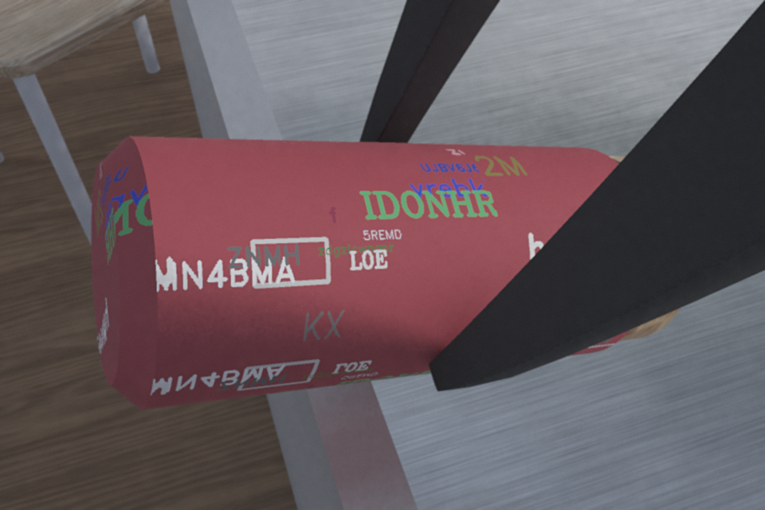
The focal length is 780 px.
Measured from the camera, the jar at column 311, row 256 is 16.1cm away.
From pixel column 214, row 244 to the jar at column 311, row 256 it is 2.0cm.
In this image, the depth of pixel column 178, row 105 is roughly 163.4cm.
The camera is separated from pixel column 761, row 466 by 37.1cm.
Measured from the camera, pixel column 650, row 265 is 11.9cm away.
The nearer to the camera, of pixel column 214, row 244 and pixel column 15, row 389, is pixel column 214, row 244.
